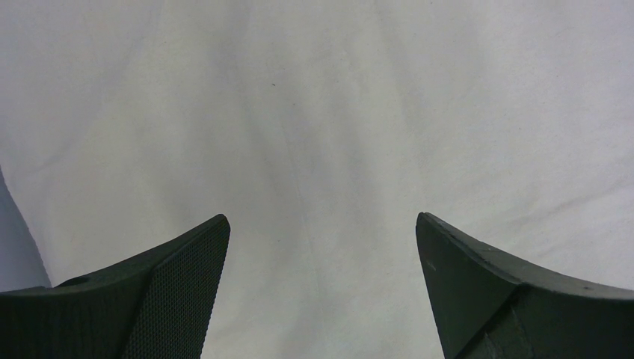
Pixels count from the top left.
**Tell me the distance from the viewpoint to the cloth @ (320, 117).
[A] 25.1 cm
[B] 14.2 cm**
[A] 25.1 cm

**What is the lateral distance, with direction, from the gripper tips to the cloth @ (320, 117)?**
Left 0.2 cm

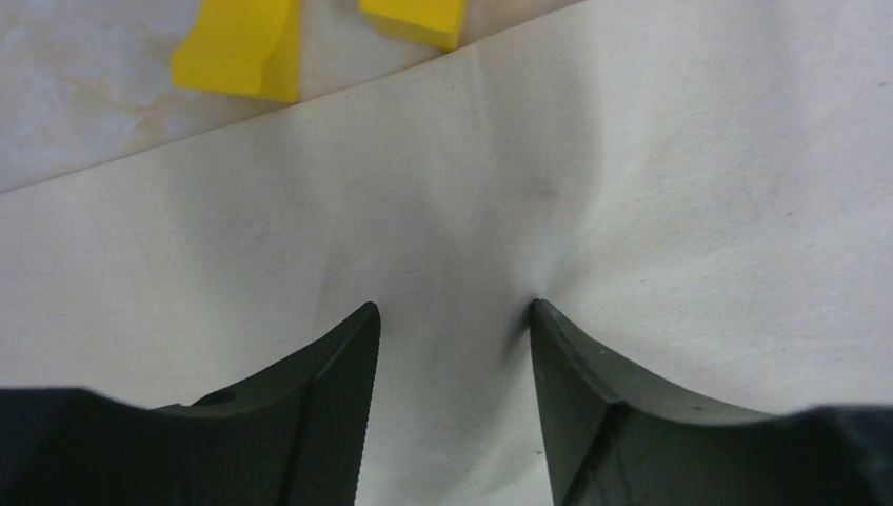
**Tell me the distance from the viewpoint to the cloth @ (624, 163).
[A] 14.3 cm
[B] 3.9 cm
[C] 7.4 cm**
[A] 14.3 cm

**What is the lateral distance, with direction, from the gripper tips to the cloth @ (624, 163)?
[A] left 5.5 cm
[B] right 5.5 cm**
[B] right 5.5 cm

